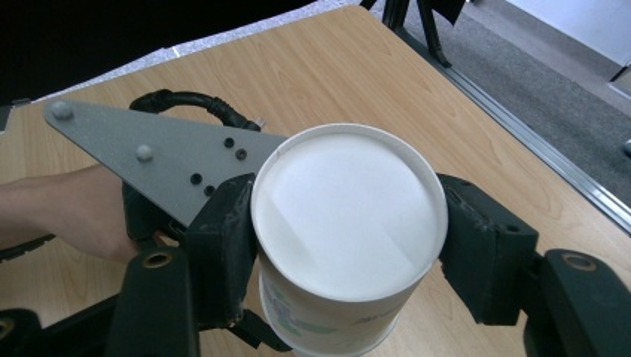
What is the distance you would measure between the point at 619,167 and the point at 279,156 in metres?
1.473

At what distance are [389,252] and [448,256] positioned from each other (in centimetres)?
1.9

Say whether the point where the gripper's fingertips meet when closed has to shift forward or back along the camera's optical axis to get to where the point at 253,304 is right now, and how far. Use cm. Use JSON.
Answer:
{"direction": "forward", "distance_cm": 18.3}

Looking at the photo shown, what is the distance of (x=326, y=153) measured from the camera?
9.3 cm

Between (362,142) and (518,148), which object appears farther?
(518,148)

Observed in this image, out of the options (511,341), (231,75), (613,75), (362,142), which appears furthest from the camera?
(613,75)

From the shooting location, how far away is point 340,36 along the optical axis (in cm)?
51.4

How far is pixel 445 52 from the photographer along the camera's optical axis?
56.33 inches

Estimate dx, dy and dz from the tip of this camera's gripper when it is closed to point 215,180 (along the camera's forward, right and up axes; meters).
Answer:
(0.019, -0.049, 0.005)

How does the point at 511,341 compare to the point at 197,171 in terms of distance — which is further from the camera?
the point at 511,341

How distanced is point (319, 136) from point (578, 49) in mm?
1789

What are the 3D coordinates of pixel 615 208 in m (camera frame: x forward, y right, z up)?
(1.003, 0.938, -0.097)

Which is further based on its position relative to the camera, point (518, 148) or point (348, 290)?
point (518, 148)

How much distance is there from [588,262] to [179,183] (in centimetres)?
12.2

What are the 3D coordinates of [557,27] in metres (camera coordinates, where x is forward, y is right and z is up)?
(1.405, 1.061, 0.660)

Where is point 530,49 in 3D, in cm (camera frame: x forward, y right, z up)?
(143.6, 96.5, 57.5)

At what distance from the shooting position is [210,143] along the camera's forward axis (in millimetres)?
131

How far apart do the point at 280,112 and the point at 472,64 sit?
1.269 meters

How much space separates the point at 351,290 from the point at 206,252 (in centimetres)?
3.4

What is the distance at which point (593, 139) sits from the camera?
117.2cm

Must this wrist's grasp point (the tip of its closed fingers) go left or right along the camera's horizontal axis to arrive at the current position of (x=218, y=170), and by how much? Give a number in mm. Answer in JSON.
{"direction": "left", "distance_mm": 48}

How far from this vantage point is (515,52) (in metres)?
1.425

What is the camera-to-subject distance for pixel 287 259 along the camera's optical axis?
7.8cm

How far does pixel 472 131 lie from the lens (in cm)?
40.9

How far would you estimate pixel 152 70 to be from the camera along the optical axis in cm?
47.1

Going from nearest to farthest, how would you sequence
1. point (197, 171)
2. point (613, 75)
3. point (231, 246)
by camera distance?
point (231, 246)
point (197, 171)
point (613, 75)

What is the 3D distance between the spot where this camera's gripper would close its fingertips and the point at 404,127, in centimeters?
32.5
